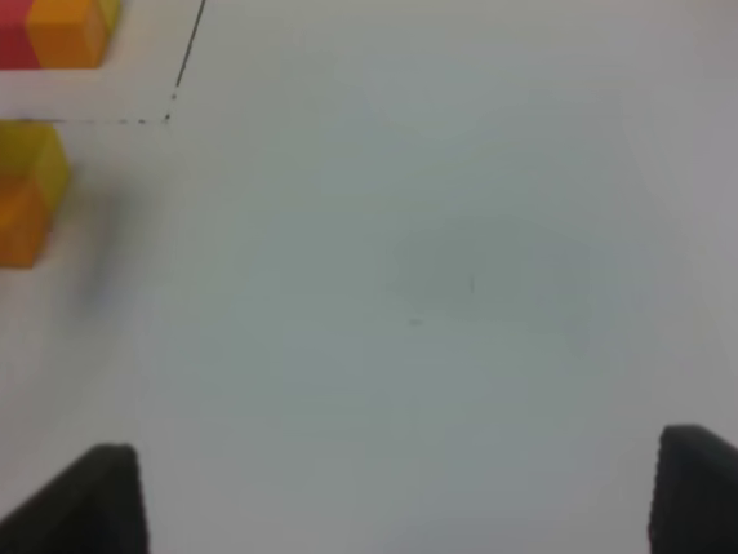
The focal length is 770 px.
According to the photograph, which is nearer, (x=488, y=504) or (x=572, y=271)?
(x=488, y=504)

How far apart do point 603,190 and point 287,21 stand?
28.3 cm

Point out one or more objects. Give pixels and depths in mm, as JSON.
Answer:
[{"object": "building block template", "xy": [59, 16], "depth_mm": 526}]

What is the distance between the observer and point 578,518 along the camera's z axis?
1.168ft

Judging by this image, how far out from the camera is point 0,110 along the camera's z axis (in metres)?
0.55

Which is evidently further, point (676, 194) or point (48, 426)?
point (676, 194)

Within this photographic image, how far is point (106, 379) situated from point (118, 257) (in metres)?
0.09

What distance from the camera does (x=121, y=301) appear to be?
442 millimetres

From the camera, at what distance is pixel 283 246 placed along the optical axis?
1.528 ft

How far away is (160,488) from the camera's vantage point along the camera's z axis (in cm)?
37.0

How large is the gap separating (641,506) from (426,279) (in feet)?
0.54

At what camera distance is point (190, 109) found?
0.55 m

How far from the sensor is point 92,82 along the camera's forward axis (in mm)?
564

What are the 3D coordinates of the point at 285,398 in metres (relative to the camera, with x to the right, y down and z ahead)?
(-0.043, 0.063, 0.400)

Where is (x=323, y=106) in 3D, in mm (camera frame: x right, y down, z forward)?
(-32, -119, 546)

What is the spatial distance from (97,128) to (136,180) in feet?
0.20

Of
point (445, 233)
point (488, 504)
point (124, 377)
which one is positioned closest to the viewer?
point (488, 504)

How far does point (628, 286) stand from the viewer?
440 millimetres
